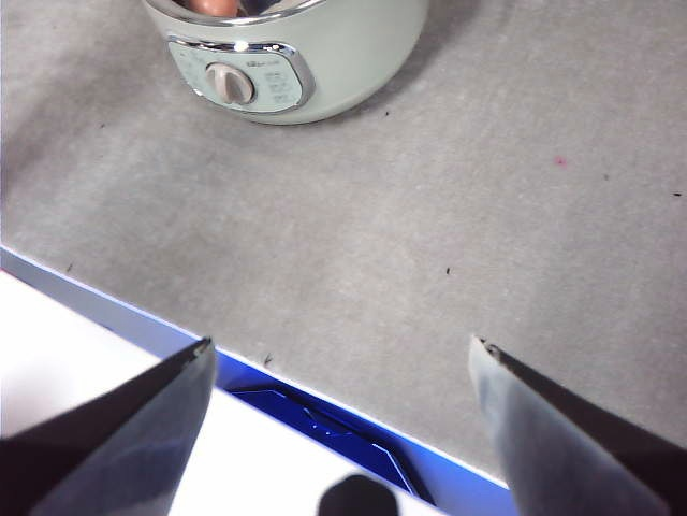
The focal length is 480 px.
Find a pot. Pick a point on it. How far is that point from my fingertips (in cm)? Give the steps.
Where the fingertips would meet: at (351, 350), depth ≈ 13.4 cm
Pot: at (323, 65), depth ≈ 37.6 cm
Forward = object depth - fingertip depth = 37.6 - 13.4 = 24.2 cm
Right of the fingertips ≈ -2.2 cm
Down from the fingertips ≈ -17.4 cm
Total distance = √(forward² + right² + down²) = √(24.2² + (-2.2)² + (-17.4)²) = 29.9 cm
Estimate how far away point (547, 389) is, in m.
0.10
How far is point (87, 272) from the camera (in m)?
0.44
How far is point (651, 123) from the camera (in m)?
0.40
